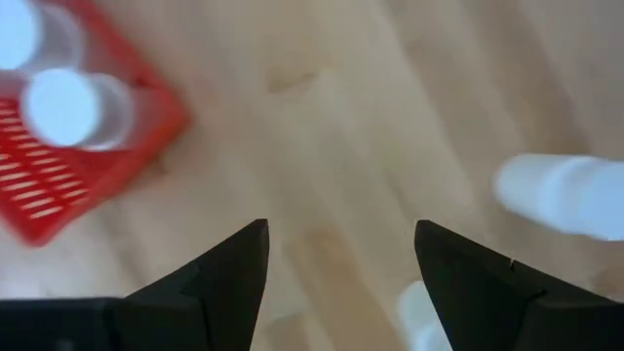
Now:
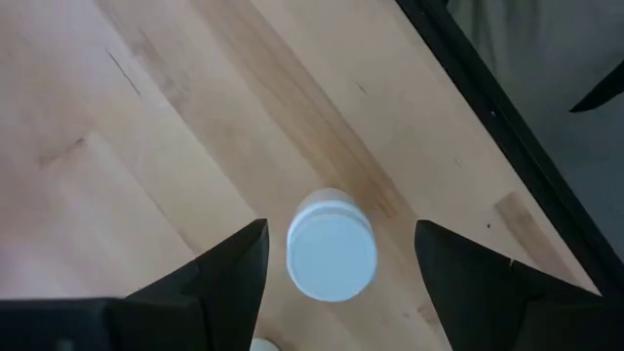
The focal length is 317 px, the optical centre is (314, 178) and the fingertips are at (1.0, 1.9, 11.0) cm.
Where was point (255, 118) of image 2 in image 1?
[481, 79]
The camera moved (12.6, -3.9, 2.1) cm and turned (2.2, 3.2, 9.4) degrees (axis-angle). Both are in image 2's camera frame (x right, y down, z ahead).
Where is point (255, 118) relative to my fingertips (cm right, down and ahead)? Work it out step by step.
Same point in image 1: (481, 79)
Lens distortion: small
Corrected for the turn = (481, 79) rotated by (-2.2, -3.2, -9.4) degrees = (441, 71)
Shift in x = 441 - 255 = 186 px
Pixels from centre = 441 - 314 = 127 px
Depth = (focal length × move right - pixels from centre × move ahead) / shift = (317 × 12.6 - 127 × 2.1) / 186 = (3994.2 - 266.7) / 186 = 3727.5 / 186 = 20.0 cm
Right of the camera = (x - centre x) × depth / focal length = (255 - 314) × 20.0 / 317 = -3.7 cm
Down from the camera = (y - centre y) × depth / focal length = (118 - 178) × 20.0 / 317 = -3.8 cm
From the fingertips = (right, down, depth) - fingertips = (-3.7, -3.8, 20.0) - (1.0, 1.9, 11.0) = (-4.7, -5.7, 9.0) cm
Between the fingers? no
